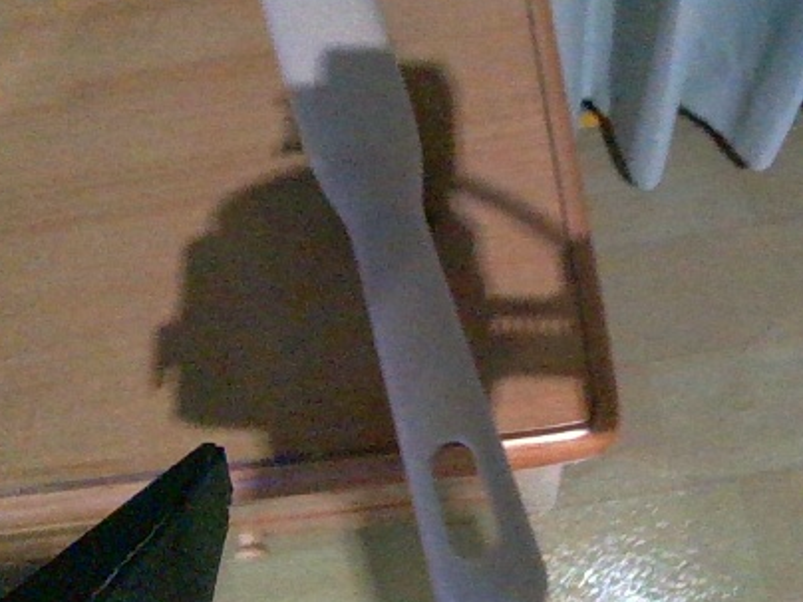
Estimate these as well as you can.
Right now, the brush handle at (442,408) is 97 mm from the gripper tips.
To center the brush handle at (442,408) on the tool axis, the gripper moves 18 mm to the left and 52 mm down.
